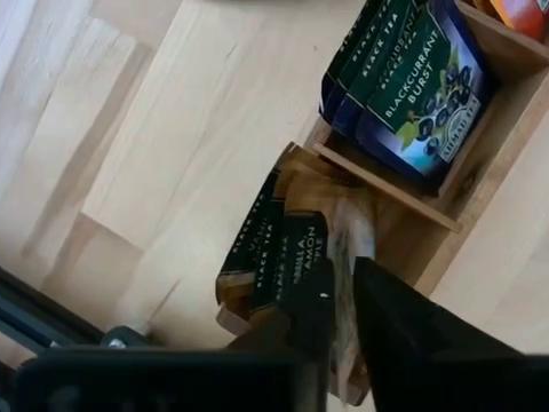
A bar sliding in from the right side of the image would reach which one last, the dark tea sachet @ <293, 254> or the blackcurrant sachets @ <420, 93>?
the dark tea sachet
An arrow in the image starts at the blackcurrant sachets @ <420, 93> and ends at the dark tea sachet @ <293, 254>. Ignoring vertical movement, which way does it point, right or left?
left
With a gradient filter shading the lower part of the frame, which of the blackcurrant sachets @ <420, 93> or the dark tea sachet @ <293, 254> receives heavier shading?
the dark tea sachet
